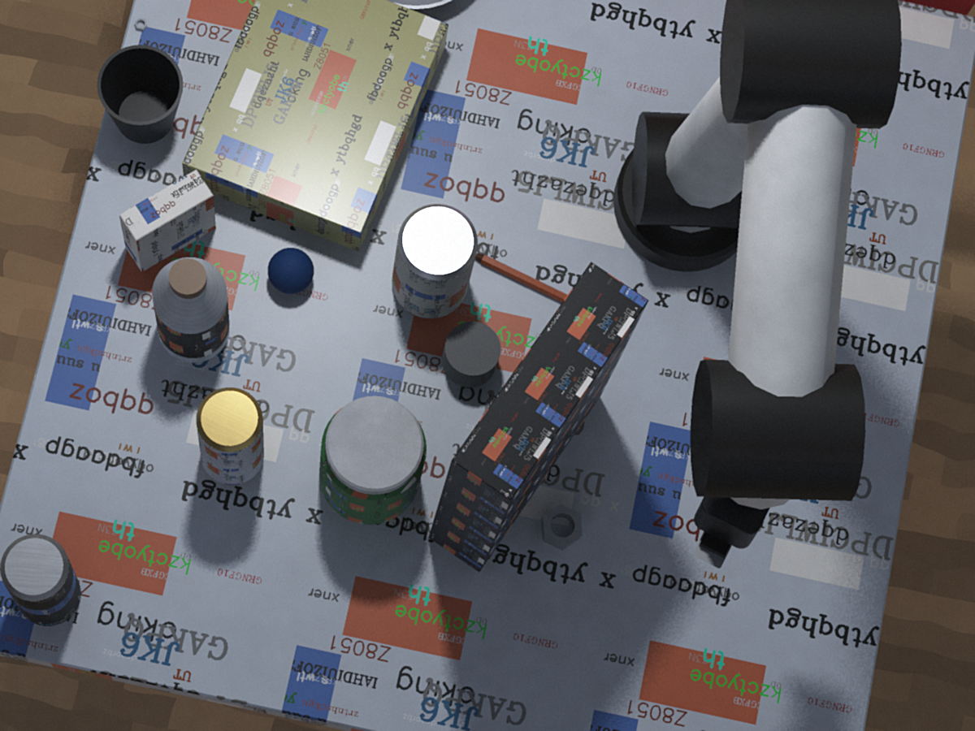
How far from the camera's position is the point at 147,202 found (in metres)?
2.089

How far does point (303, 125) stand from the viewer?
2.156 metres

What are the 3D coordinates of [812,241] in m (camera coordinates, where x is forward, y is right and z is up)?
(1.672, 0.215, 0.082)

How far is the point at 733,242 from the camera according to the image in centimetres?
217.9

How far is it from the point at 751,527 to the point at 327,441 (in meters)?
0.374

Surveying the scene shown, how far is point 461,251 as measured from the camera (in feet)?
6.779

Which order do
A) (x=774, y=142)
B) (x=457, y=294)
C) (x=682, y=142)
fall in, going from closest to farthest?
1. (x=774, y=142)
2. (x=682, y=142)
3. (x=457, y=294)

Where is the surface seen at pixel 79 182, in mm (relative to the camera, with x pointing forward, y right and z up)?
(3053, -494, 222)

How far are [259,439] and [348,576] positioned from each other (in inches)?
6.34

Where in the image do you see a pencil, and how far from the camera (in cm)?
(521, 277), 218.4 cm

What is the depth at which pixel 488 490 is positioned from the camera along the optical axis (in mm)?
1852

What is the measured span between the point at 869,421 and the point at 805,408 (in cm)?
51.0

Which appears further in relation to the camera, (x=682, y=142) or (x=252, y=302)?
(x=252, y=302)

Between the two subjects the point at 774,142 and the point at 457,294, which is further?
the point at 457,294

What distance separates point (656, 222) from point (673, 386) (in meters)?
0.153

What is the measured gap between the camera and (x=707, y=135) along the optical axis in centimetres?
189.4

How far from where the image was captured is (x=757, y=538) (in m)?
2.150

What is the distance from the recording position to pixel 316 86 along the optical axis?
2.166 m
